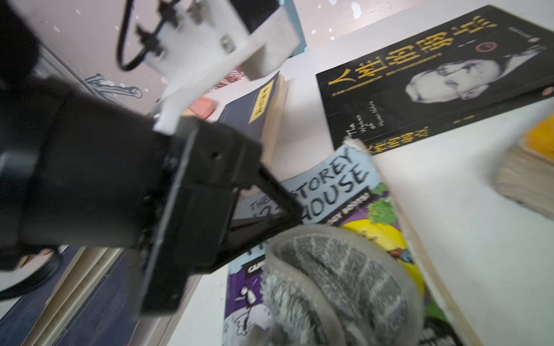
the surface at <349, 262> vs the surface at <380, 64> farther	surface at <380, 64>
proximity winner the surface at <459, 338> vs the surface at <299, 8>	surface at <459, 338>
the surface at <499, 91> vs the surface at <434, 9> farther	surface at <434, 9>
